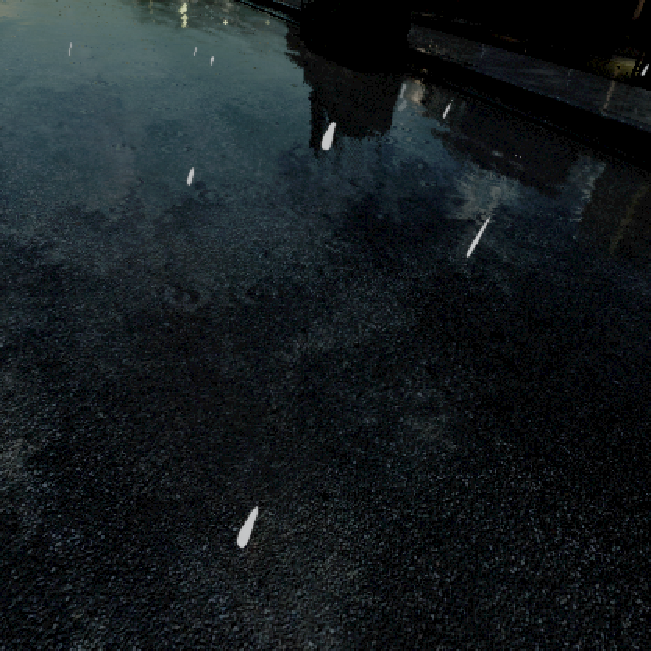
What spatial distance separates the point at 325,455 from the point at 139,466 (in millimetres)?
669

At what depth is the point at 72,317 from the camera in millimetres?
2557

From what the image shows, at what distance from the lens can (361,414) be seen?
2.09 metres

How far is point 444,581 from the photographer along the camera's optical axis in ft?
4.92

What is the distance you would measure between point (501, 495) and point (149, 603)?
122 centimetres

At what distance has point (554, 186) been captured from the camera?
468cm

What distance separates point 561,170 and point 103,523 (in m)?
5.20

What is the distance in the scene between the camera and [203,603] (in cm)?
144

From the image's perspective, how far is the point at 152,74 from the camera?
7272mm

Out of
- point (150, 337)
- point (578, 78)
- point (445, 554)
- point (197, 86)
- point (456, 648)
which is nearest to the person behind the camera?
point (456, 648)

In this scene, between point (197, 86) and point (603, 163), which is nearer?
point (603, 163)

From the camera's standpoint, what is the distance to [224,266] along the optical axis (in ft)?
10.0

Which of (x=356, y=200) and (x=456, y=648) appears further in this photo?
(x=356, y=200)

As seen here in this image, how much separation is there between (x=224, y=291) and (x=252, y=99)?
4586 mm

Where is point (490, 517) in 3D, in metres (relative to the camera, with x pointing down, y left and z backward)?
(0.69, -0.59, -1.69)

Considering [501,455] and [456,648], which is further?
[501,455]

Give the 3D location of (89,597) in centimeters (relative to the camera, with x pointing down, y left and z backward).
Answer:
(78, 67, -145)

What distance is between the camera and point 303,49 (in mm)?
10394

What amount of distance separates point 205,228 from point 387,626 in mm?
2735

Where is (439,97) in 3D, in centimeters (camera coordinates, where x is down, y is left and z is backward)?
(-342, -176, -765)

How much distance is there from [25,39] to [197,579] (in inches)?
383

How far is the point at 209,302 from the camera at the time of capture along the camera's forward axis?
2.73 metres

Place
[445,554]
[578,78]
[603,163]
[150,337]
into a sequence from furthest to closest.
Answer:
[578,78] > [603,163] > [150,337] > [445,554]
